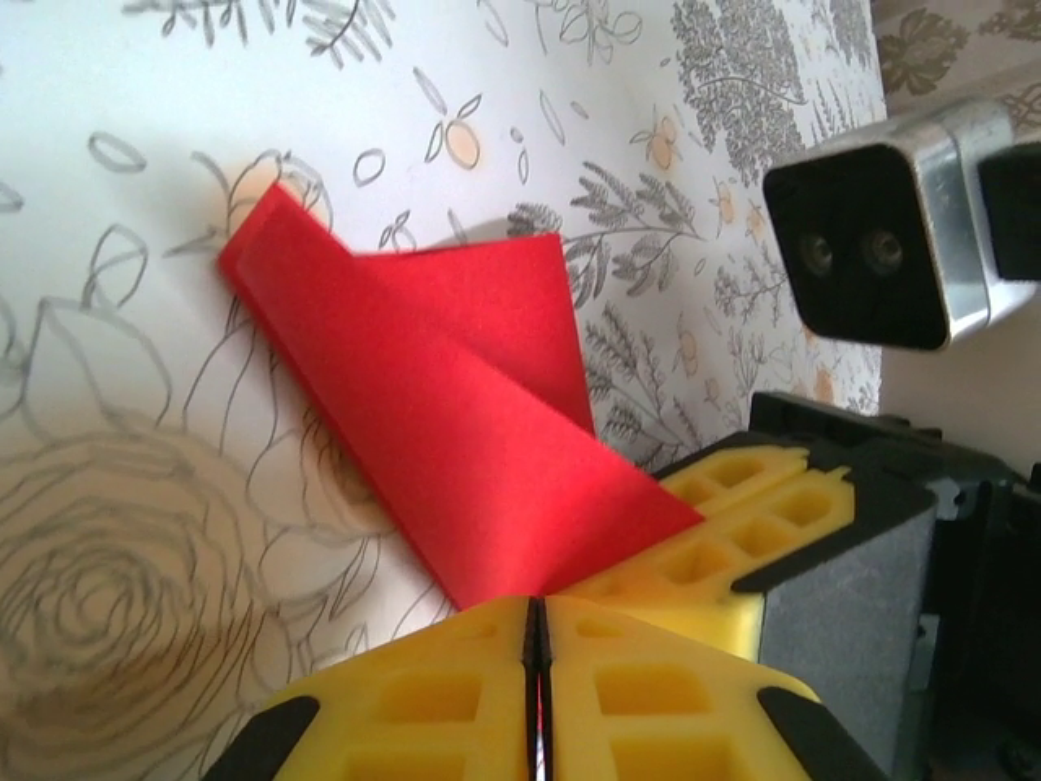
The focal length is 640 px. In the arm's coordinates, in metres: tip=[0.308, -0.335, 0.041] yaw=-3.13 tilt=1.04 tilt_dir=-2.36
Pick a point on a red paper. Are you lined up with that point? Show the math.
Red paper: at (508, 497)
Going straight down, the gripper lands at: (427, 609)
Offset right in the picture ≈ 0.001 m
Offset up in the picture ≈ 0.019 m
Picture right, in the arm's axes = (cos(yaw), sin(yaw)) = (cos(-3.13), sin(-3.13)) = (-1.000, -0.012)
Picture up, in the arm's axes = (-sin(yaw), cos(yaw)) = (0.012, -1.000)
Move = offset right × picture right + offset up × picture up = 0.001 × (-1.000, -0.012) + 0.019 × (0.012, -1.000) = (-0.001, -0.019) m
Goal = tip + move = (0.308, -0.335) + (-0.001, -0.019) = (0.307, -0.354) m
Distance to move = √((-0.001)² + (-0.019)²) = 0.019 m
Lined up (within 0.02 m)? 0.019 < 0.02, so yes
